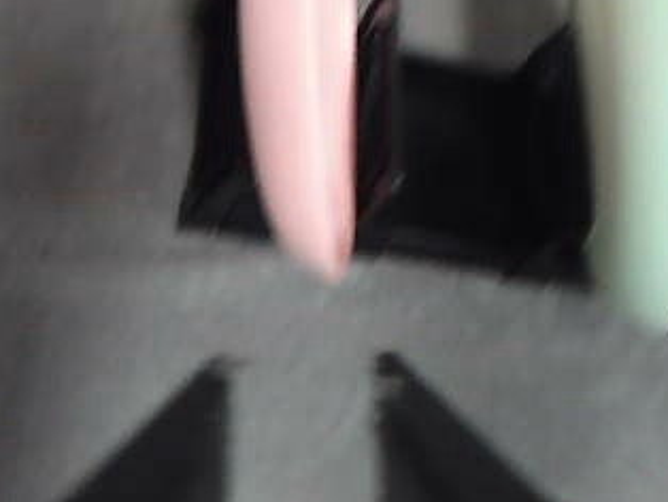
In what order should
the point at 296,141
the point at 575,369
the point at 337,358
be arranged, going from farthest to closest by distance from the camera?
the point at 575,369
the point at 337,358
the point at 296,141

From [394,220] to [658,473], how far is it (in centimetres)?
18.5

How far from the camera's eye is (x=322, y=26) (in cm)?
29.7

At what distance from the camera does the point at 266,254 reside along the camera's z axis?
44.9 centimetres

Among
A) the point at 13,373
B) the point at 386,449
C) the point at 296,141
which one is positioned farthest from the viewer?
the point at 13,373

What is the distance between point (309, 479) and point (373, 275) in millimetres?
100

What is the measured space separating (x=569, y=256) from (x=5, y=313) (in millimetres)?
260

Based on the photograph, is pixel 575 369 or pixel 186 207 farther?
pixel 575 369

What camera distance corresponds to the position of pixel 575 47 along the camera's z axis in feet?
1.47

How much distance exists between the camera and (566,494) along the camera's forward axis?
1.566 ft

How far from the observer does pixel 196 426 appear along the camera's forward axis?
0.10 metres

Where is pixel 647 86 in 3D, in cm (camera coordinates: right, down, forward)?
(11.7, -6.2, 36.1)

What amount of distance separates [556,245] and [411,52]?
12.5 cm

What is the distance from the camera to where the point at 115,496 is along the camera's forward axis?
0.09m

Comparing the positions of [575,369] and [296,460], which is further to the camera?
[575,369]

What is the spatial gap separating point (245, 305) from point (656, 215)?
0.588 ft

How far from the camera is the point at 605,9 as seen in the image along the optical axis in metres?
0.39

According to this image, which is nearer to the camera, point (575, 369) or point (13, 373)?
point (13, 373)

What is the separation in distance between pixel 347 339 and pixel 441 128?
12.5cm

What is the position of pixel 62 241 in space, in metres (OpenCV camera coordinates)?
(-0.116, -0.004, 0.411)

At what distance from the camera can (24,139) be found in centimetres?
41.6

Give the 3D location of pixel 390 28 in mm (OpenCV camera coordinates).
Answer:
(25, -99, 421)

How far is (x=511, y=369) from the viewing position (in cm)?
48.5
